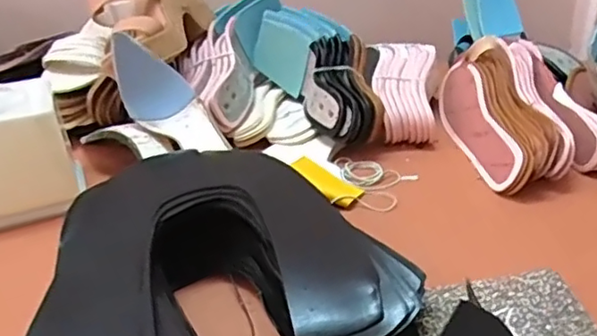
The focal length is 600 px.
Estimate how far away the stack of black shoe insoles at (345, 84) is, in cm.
72.2
